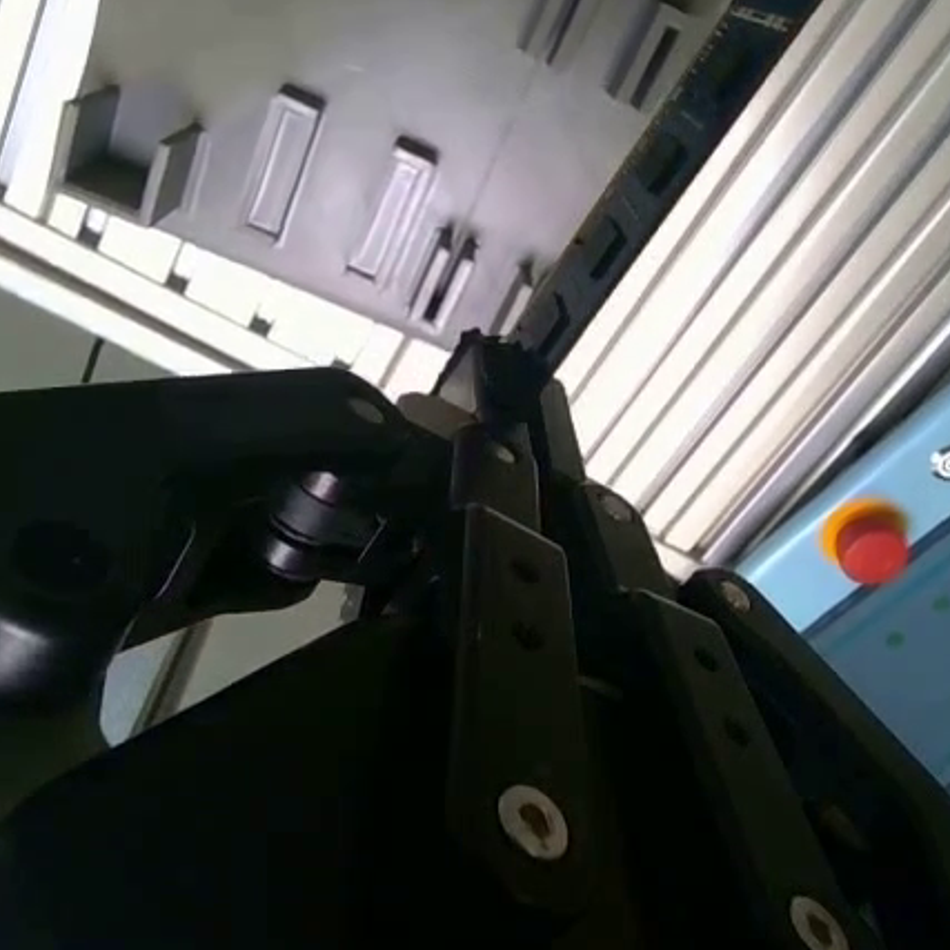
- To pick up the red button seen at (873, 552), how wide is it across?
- 2.8 centimeters
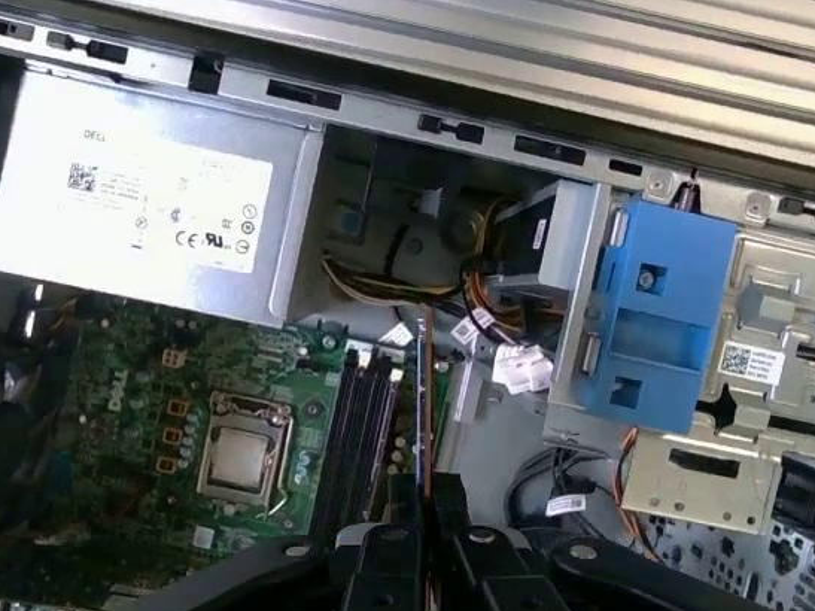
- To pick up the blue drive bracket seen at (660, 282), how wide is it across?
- 4.5 centimeters
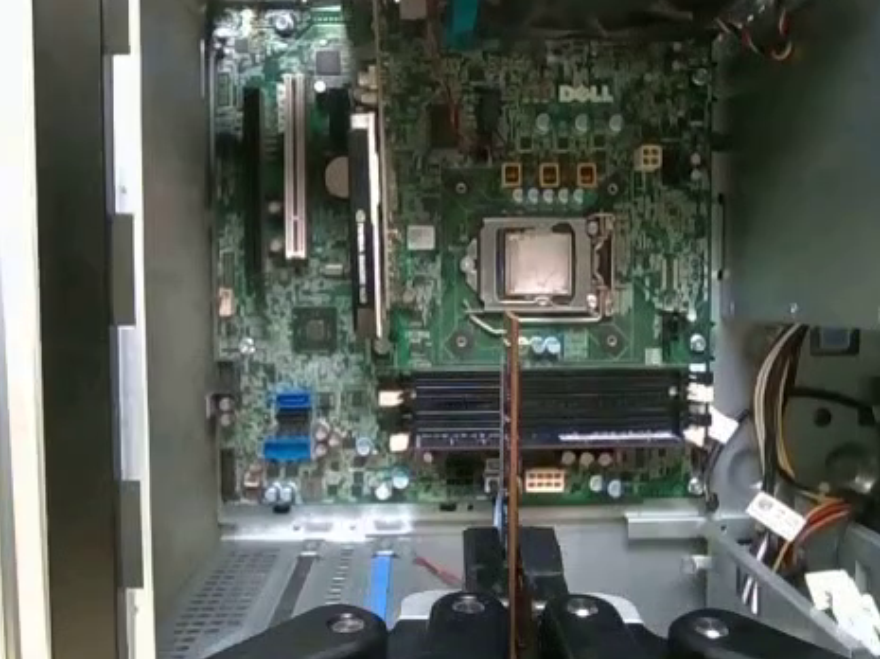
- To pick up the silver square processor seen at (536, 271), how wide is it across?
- 3.3 centimeters
